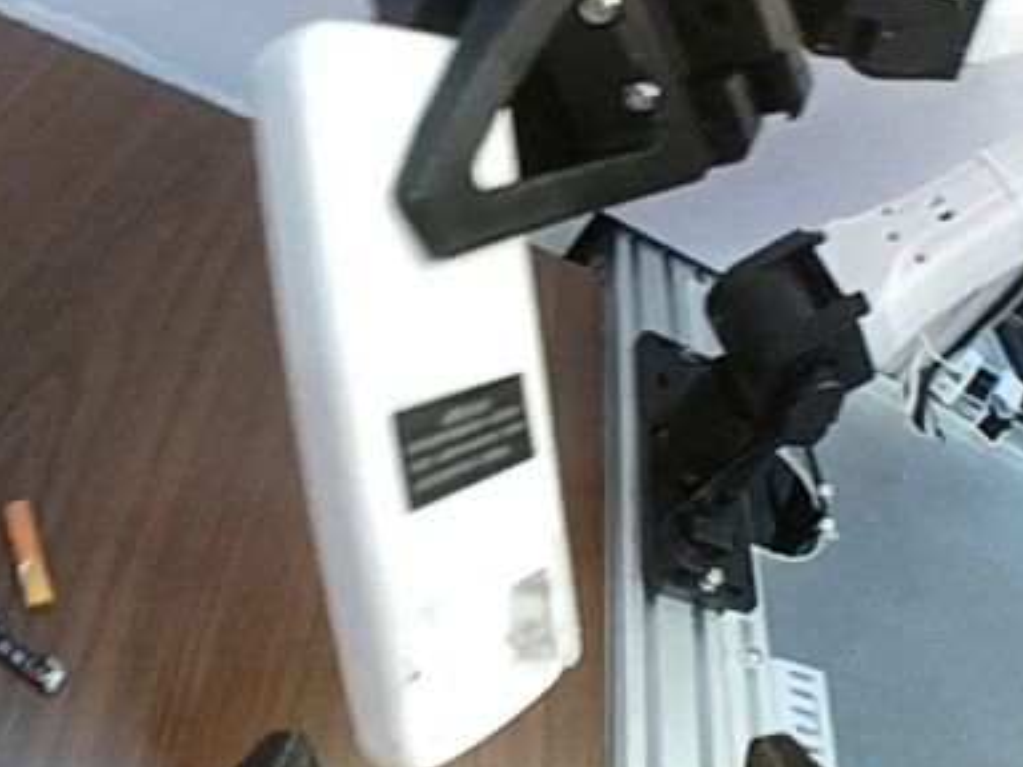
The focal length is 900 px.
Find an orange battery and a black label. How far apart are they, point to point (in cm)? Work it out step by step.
Orange battery: at (33, 555), depth ≈ 29.2 cm
Black label: at (406, 422), depth ≈ 14.4 cm
Offset across the image ≈ 17.8 cm
Depth offset = 29.2 - 14.4 = 14.8 cm
Distance = sqrt(offset across the image^2 + depth offset^2) = sqrt(17.8^2 + 14.8^2) = 23.1 cm
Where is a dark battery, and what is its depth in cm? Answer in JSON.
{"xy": [14, 651], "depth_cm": 26.5}
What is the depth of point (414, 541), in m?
0.14
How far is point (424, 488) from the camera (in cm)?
14.6
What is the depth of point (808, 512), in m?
0.52
